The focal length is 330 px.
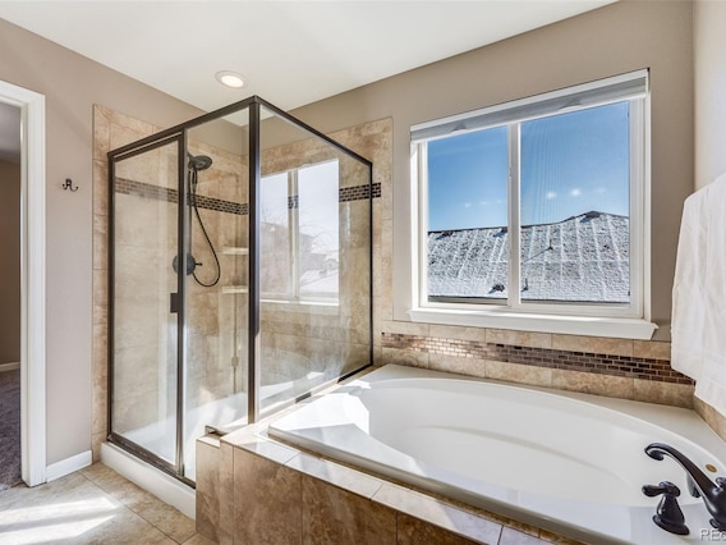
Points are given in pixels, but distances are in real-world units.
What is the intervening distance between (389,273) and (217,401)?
1259 millimetres

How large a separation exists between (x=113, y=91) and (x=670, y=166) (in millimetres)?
3120

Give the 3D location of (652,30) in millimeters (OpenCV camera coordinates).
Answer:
(1348, -1127, 1492)

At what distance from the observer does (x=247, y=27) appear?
1775 millimetres

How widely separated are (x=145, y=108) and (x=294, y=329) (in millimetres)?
1839

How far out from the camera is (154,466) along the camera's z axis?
183cm

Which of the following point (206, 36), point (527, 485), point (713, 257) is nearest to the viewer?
point (713, 257)

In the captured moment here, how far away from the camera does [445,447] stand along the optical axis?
5.55 ft

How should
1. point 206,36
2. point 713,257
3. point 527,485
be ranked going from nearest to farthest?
1. point 713,257
2. point 527,485
3. point 206,36

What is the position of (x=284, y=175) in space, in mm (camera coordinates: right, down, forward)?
(-439, -545, 1875)

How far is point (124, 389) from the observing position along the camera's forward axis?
2122mm

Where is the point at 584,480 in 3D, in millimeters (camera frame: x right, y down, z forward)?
(935, 873, 1360)

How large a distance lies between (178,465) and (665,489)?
2.02 m

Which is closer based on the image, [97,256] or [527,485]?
[527,485]

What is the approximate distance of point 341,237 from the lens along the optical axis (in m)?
2.17

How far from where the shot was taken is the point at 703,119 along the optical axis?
1334 millimetres

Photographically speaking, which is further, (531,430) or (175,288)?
(175,288)

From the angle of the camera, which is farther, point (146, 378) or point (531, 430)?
point (146, 378)

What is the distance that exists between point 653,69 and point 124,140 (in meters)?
2.99

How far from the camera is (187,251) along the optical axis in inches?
75.9

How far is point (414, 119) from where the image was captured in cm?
212

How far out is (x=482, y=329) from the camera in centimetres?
190

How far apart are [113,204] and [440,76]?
2.20m
